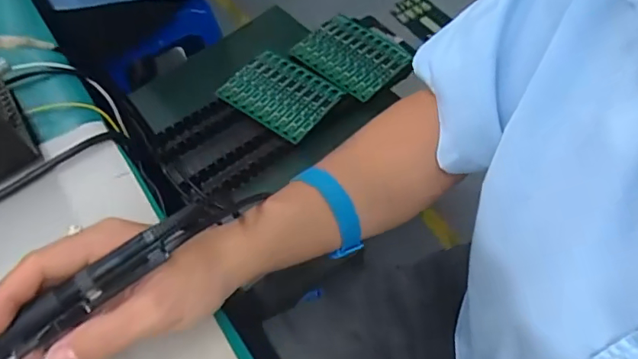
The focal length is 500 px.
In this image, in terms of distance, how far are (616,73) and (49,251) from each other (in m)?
0.307

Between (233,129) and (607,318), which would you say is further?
(233,129)

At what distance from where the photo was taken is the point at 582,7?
25.9 cm

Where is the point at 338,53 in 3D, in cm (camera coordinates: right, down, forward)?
(3.1, -20.2, 81.3)

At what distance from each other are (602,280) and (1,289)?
0.324m

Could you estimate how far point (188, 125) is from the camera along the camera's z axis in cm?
77.1

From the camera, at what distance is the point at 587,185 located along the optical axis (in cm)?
26.6

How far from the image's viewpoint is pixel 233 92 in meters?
0.773

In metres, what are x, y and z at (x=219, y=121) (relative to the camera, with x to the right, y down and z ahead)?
(-0.153, -0.090, 0.777)

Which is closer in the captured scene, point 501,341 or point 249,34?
point 501,341

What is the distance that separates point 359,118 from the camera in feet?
2.517

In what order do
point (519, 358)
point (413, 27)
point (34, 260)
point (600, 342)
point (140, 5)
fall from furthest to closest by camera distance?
point (413, 27), point (140, 5), point (519, 358), point (600, 342), point (34, 260)

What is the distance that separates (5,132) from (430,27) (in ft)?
4.838

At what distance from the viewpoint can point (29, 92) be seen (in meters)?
0.475

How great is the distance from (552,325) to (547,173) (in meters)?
0.104

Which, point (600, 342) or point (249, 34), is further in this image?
point (249, 34)

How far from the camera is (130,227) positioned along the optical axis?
305 millimetres

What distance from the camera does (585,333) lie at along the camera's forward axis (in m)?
0.307

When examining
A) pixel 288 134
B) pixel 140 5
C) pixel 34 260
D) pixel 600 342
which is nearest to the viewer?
pixel 34 260

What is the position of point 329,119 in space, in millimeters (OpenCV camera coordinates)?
(15, -89, 750)

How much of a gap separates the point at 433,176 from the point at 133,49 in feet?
2.667

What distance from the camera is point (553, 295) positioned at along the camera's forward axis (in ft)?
1.039

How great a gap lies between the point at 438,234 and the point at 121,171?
366mm
